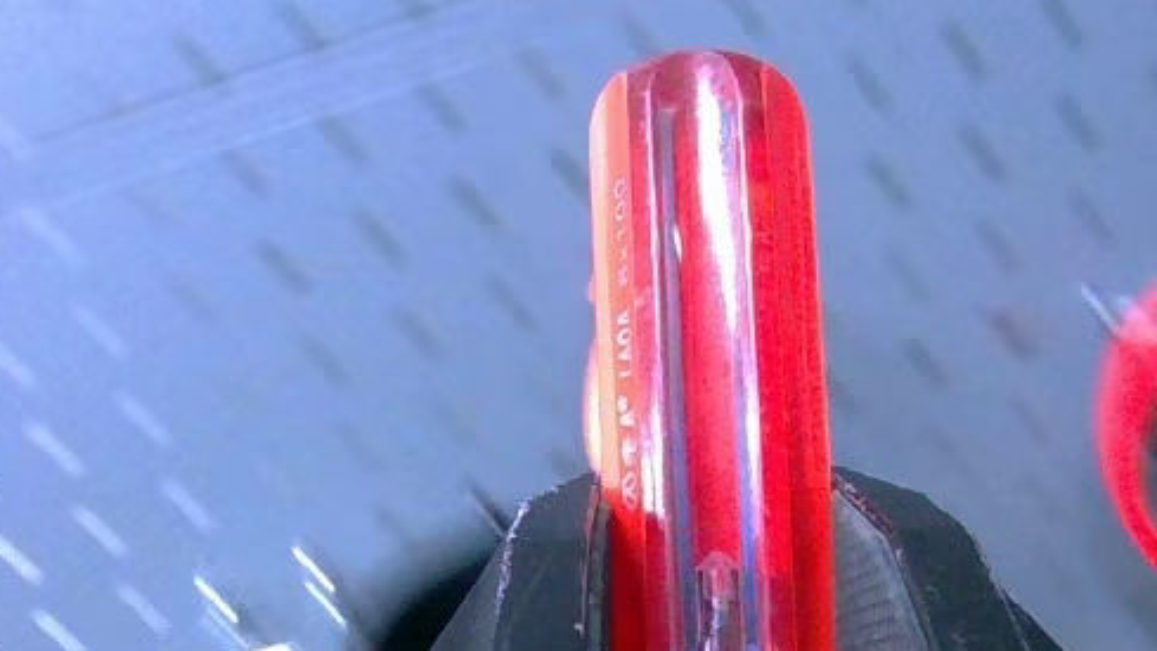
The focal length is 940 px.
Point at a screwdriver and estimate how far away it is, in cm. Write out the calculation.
Location: (713, 462)
Edge pixels: (612, 521), (832, 508)
Apparent size = sqrt((832 - 612)^2 + (521 - 508)^2) = 220 px
Real size: about 2.2 cm
Distance = focal length * real size / apparent size = 940 * 2.2 / 220 = 9.4 cm
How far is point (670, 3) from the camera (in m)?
0.218
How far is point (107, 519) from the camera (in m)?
0.250
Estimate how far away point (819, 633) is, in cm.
9.0
